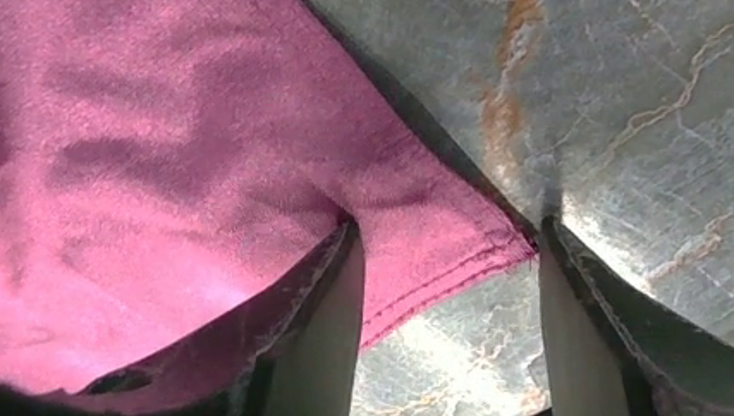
Farther one, the point at (630, 310) or the point at (138, 246)?
=> The point at (138, 246).
Length of the straight line joining the point at (138, 246) and the point at (569, 274) (cm)?
=> Looks like 8.9 cm.
Estimate the distance from the camera to the point at (466, 196). Measure in cm.
=> I'd say 14.3 cm.
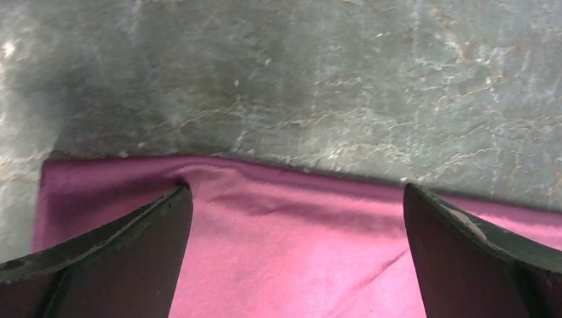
Farther one, the point at (197, 260) or the point at (81, 217)?
=> The point at (197, 260).
Length of the straight line joining the point at (81, 217) and the point at (293, 92) (cm)?
=> Looks like 9.7 cm.
Estimate the distance from the camera to the point at (158, 127). Measure in cm.
=> I'd say 14.3 cm.
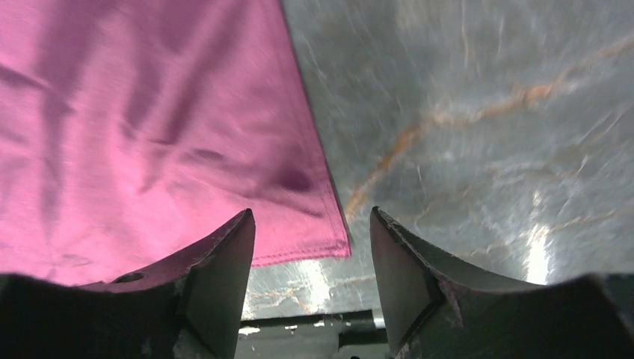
Farther one, the point at (552, 104) or the point at (499, 194)?
=> The point at (499, 194).
Length of the straight line joining the point at (85, 257) and the point at (138, 90) (cm)?
=> Looks like 12.3 cm.
Estimate the distance from the camera to the point at (557, 244). Measure in cm.
=> I'd say 16.0 cm.
